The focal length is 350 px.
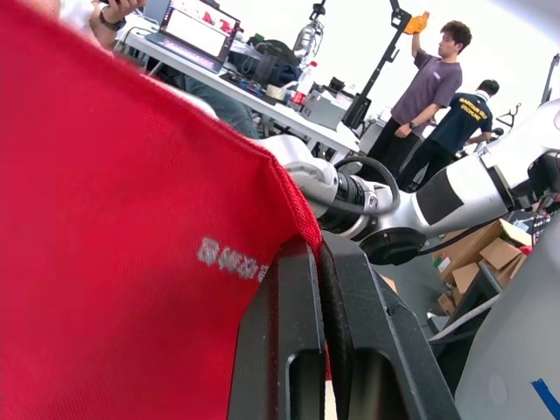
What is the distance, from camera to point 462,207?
12.44 inches

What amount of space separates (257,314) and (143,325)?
0.056 m

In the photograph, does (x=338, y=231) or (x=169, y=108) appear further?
(x=338, y=231)

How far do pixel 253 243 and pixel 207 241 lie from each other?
15 mm

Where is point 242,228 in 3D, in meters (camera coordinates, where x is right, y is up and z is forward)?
(-0.011, -0.004, 0.101)

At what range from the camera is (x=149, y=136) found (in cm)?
9.6

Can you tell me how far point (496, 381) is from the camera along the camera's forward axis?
0.283m

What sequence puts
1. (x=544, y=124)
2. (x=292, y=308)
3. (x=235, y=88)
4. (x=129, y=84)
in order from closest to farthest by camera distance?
(x=292, y=308)
(x=129, y=84)
(x=544, y=124)
(x=235, y=88)

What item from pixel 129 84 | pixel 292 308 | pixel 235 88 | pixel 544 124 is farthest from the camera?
pixel 235 88

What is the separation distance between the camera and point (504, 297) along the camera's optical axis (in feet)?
0.965

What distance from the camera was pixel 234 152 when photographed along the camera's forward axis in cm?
9.2

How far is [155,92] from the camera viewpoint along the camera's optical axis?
0.300 ft

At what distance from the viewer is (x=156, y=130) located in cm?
9.6

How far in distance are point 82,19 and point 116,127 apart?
3.728ft

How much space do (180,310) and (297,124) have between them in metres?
1.210

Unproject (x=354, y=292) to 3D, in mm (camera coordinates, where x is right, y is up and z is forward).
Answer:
(14, -15, 67)

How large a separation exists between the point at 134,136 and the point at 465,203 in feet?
1.000

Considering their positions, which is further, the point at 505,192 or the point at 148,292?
the point at 505,192

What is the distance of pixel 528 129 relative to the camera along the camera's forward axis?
29.3 centimetres

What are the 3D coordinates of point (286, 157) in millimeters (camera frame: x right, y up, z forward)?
(4, 42, 259)

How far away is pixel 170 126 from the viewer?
0.096 m

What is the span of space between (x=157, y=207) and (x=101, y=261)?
0.085 feet

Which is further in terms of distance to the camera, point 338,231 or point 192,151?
point 338,231
